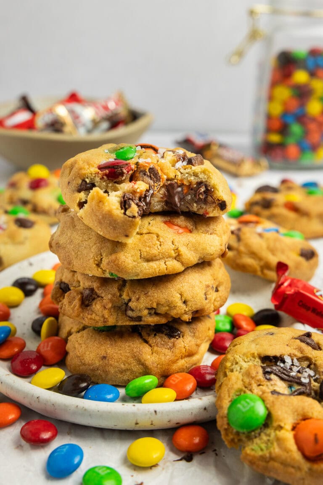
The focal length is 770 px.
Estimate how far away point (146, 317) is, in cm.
30.0
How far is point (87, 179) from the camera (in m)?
0.29
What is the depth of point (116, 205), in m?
0.28
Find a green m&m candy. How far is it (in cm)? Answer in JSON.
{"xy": [247, 413], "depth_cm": 26.4}
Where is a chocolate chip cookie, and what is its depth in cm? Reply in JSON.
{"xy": [144, 249], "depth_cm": 28.9}
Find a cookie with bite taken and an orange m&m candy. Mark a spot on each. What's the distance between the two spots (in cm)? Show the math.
Cookie with bite taken: at (140, 187), depth ≈ 28.5 cm
Orange m&m candy: at (190, 438), depth ≈ 28.0 cm
Difference across the image ≈ 9.3 cm
Depth difference = 28.5 - 28.0 = 0.5 cm
Total distance = sqrt(difference across the image^2 + depth difference^2) = sqrt(9.3^2 + 0.5^2) = 9.3 cm
